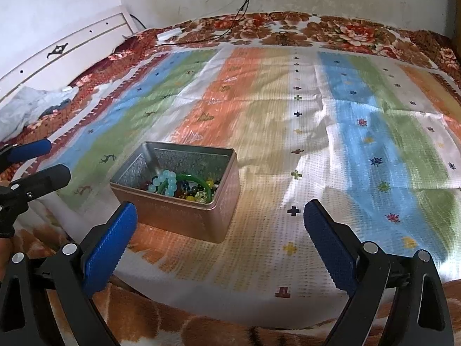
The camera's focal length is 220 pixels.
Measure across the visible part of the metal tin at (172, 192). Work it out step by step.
True span ≈ 11.2 cm
Endpoints: (163, 229), (186, 145)
Span in pixels = √((186 − 163)² + (229 − 145)²) = 87 px
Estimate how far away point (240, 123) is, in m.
0.416
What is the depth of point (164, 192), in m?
0.276
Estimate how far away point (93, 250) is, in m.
0.064
